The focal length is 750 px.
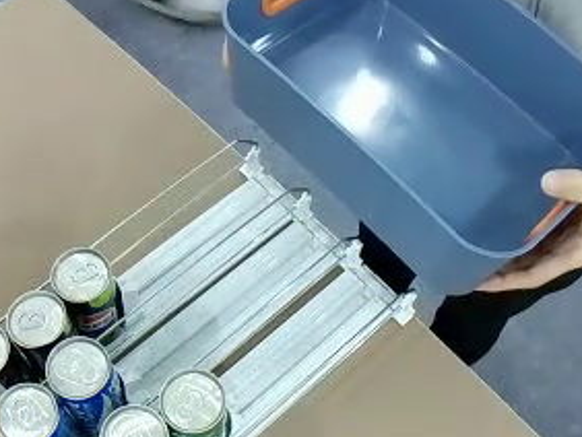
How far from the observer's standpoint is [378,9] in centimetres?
65.5

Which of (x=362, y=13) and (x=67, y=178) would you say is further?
(x=67, y=178)

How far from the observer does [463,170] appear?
588mm

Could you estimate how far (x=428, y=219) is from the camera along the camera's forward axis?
1.594 feet

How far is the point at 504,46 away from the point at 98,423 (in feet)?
1.495

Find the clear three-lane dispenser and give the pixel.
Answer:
(271,277)

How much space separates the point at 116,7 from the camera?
2114 millimetres

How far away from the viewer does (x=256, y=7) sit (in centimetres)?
58.1

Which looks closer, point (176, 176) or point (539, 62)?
point (539, 62)

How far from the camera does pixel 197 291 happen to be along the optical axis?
73.4 centimetres

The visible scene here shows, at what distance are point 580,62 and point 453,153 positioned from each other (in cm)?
12.9

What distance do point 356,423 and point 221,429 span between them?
7.09 inches

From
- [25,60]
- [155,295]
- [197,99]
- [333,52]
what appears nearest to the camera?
[333,52]

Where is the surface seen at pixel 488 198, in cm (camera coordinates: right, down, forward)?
(15.6, -1.7, 57.7)

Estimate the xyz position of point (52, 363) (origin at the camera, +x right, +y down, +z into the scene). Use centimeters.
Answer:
(-18.5, 11.1, 54.8)

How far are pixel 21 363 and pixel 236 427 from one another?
0.207m

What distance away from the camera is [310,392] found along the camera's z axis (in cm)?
69.9

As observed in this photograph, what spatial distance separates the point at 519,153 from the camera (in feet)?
1.950

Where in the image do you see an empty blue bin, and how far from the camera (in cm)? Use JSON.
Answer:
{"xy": [424, 110], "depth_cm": 61.4}
